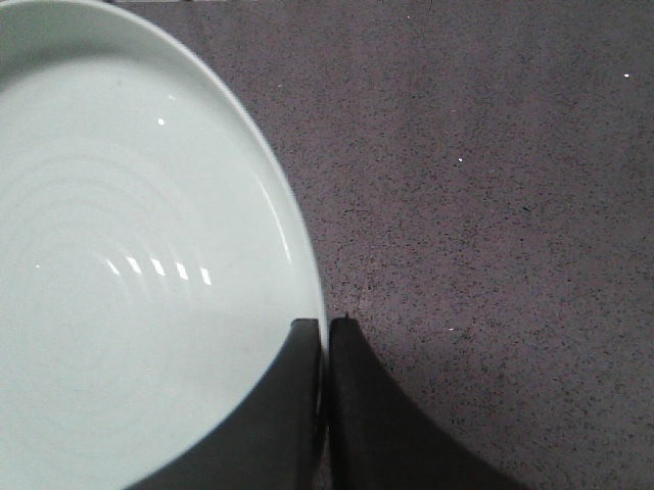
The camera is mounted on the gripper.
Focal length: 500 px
**Compute the norm of the vector from the spot at pixel <195, 200> to the plate located at <123, 254>.
(A) 0.02 m
(B) 0.03 m**
B

**how far away is the plate located at <123, 254> from the camera in this shot
(A) 0.08 m
(B) 0.04 m
(C) 0.16 m**
C

**Report the depth value at the spot at pixel <45, 131>.
(A) 0.32 m
(B) 0.59 m
(C) 0.17 m**
C

**Is the spot at pixel <44, 69> or is the spot at pixel <609, 294> the farther one from the camera?
(A) the spot at pixel <609, 294>
(B) the spot at pixel <44, 69>**
A

**whether the spot at pixel <539, 121> is farther from the viewer than the spot at pixel <582, 427>
(A) Yes
(B) No**
A

**Estimate the real-world distance between the spot at pixel <582, 427> and the spot at pixel <44, 69>.
(A) 0.09 m
(B) 0.35 m
(C) 0.18 m
(D) 0.69 m**
B

**How far would I have to move to get from the spot at pixel <609, 294> to the spot at pixel <359, 257> in a straight line?
(A) 0.35 m
(B) 0.19 m
(C) 0.11 m**
B

**Need the farther of the spot at pixel <195, 200> and the spot at pixel <359, 257> from the camera.
(A) the spot at pixel <195, 200>
(B) the spot at pixel <359, 257>**
B

